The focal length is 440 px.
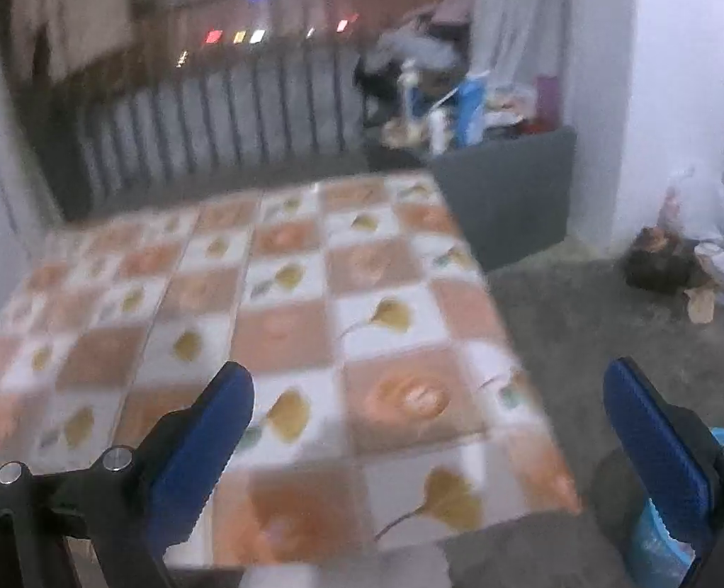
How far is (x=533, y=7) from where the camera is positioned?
110.3 cm

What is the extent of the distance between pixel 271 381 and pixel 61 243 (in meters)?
0.577

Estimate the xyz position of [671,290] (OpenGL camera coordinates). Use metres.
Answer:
(0.885, -0.011, -1.033)

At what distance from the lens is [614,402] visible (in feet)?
0.312

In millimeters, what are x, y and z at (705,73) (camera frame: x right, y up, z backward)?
(1069, 682, -928)

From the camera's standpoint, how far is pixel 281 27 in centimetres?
197.3

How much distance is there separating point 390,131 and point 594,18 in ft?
2.416

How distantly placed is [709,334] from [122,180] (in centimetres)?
287.1

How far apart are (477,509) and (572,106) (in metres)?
1.378

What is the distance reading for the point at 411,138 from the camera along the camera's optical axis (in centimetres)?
108.8

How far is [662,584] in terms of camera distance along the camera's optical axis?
43.4cm

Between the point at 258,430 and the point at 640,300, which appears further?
the point at 640,300

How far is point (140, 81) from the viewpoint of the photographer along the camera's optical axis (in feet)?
6.532

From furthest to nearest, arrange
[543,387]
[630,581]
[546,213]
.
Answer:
[546,213] > [543,387] > [630,581]

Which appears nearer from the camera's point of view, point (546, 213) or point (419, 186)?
point (419, 186)

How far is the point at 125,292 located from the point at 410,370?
0.384m

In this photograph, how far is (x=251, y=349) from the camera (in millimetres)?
402

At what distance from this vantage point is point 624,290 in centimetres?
113.0

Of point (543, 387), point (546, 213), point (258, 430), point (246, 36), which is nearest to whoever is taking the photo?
point (258, 430)

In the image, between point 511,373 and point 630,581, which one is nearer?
point 511,373

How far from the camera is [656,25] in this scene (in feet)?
2.756

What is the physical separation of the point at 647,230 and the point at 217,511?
1423 millimetres

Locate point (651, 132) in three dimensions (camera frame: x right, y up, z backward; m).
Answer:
(0.862, 0.474, -1.038)
